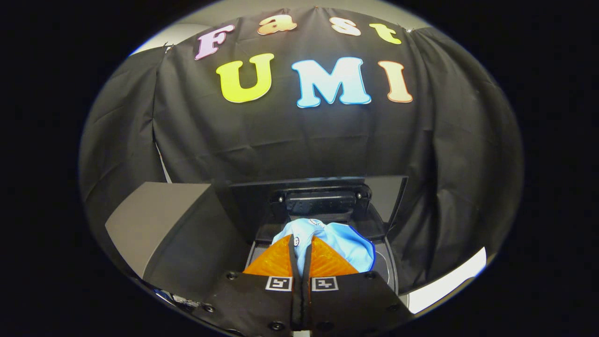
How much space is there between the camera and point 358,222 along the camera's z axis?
1.061 feet

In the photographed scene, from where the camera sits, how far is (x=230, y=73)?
569 millimetres

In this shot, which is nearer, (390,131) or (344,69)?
(344,69)

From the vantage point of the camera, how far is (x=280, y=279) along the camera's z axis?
0.206 feet

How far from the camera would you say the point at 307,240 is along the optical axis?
12.2 cm

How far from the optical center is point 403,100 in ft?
1.939

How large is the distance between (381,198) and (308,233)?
226 mm

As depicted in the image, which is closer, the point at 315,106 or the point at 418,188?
the point at 315,106

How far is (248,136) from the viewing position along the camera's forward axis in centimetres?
75.5

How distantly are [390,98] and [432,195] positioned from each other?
2.245 ft

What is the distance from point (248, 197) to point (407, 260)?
1166 mm

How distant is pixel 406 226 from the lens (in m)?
0.913

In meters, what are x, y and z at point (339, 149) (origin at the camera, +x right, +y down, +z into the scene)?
(0.187, -0.151, 0.764)

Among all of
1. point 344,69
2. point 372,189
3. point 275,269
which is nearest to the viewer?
point 275,269

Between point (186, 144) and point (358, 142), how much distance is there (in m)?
0.953

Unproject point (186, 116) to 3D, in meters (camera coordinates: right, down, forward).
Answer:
(-0.652, -0.374, 0.609)

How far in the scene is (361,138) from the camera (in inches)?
28.47

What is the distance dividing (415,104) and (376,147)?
0.398 meters

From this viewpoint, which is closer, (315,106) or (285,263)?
(285,263)

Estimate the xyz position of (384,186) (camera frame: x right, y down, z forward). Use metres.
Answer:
(0.163, 0.027, 0.277)

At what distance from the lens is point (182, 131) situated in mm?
633

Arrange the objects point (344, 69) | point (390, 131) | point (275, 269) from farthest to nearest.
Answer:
point (390, 131)
point (344, 69)
point (275, 269)

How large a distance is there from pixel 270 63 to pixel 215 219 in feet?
2.659
